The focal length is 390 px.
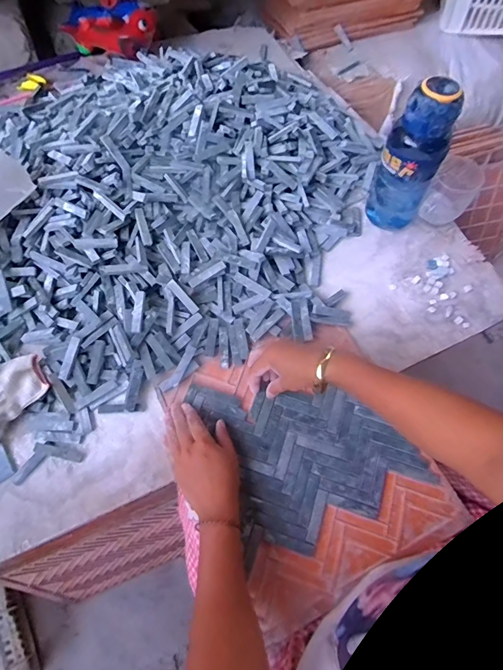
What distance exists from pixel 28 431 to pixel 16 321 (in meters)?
0.19

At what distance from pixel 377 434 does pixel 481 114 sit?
913 millimetres

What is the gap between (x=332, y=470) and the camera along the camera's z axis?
0.51m

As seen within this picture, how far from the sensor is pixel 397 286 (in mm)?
623

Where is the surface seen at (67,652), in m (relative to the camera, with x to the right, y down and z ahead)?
(-0.362, 0.624, 0.757)

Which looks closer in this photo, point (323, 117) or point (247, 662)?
point (247, 662)

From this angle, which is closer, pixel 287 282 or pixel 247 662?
pixel 247 662

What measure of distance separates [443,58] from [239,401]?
982 mm

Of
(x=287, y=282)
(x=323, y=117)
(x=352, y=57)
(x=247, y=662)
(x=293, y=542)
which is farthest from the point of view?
(x=352, y=57)

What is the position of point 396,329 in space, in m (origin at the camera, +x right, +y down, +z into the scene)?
(0.221, -0.009, 0.590)

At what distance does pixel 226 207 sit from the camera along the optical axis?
25.80 inches

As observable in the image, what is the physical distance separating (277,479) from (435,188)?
0.51 metres

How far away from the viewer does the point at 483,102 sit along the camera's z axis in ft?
3.16

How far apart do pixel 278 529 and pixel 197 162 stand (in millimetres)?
587

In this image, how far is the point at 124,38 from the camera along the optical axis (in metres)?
0.83

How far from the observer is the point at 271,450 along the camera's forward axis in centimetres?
52.3

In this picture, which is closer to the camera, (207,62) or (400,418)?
(400,418)

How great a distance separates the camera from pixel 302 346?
0.51m

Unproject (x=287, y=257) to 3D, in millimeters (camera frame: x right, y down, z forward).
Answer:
(59, -125, 625)

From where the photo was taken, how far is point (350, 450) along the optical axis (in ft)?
1.70

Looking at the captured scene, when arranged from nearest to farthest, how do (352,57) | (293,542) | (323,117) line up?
(293,542) → (323,117) → (352,57)

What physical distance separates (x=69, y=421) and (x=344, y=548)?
1.335ft

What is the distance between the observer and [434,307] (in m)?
0.60
